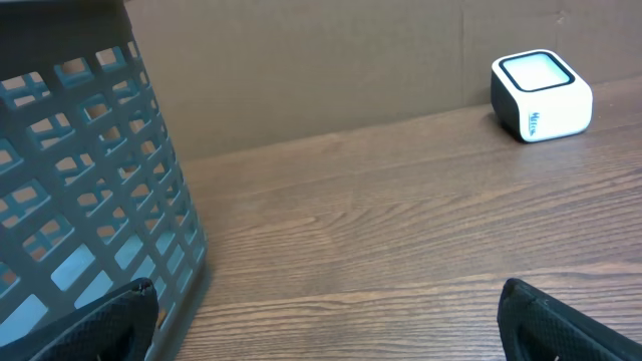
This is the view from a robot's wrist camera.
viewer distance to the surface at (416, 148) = 50.2 centimeters
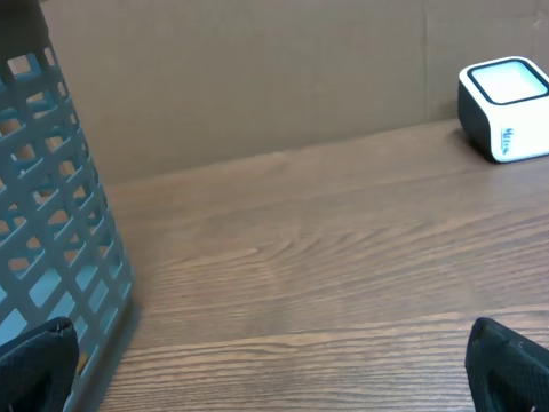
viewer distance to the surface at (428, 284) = 31.7 centimeters
